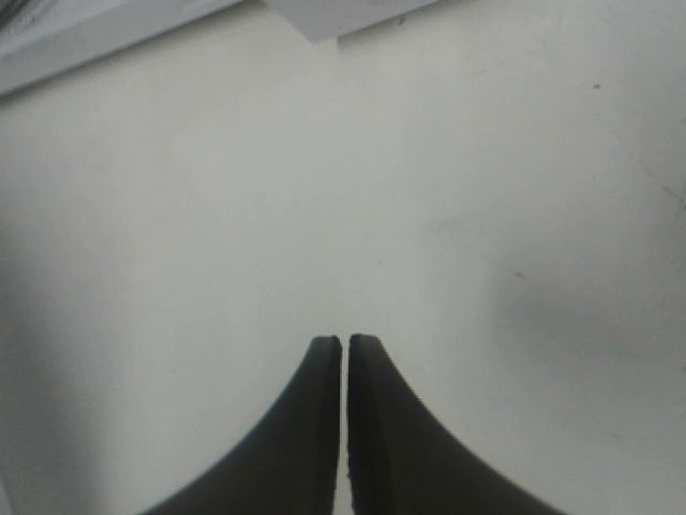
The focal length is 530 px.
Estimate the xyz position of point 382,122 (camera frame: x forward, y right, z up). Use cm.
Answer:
(23.6, 1.7, 5.1)

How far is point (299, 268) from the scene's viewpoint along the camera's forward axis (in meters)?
0.24

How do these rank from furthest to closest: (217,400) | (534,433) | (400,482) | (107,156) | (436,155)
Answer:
(107,156), (217,400), (436,155), (534,433), (400,482)

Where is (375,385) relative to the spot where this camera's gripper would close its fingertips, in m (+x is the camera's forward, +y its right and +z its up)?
(-0.027, 0.005, 0.006)

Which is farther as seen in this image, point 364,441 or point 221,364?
point 221,364

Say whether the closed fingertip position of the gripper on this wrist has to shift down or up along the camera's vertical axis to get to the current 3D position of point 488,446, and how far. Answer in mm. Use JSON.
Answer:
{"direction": "down", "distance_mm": 48}

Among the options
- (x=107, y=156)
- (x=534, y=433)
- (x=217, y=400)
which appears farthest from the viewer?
(x=107, y=156)

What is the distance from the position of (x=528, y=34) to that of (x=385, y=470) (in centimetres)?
19.5

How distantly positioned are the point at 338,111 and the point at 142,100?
11.6 cm

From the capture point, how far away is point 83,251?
295 millimetres

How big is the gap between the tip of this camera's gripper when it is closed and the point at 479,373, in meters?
0.11

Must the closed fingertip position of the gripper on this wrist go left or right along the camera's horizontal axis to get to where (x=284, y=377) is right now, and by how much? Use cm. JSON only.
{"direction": "left", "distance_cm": 2.7}

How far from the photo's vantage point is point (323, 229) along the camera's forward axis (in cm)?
24.1

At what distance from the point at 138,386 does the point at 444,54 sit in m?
0.21

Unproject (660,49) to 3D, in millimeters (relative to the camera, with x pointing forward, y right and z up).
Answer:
(196, 115, 68)

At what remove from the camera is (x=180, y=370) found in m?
0.26

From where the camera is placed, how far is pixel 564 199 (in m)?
0.20

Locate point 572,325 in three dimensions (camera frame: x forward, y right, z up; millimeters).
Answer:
(198, 84, -32)

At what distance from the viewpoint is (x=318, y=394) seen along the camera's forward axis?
0.09m

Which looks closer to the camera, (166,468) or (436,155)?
(436,155)

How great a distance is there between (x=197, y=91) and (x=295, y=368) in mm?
148

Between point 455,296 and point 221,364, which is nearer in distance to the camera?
point 455,296

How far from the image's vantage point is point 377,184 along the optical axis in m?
0.23

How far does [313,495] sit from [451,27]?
0.21 m

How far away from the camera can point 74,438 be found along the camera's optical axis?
0.932 feet

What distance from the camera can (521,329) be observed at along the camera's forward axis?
20.5cm

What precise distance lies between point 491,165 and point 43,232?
0.25 metres
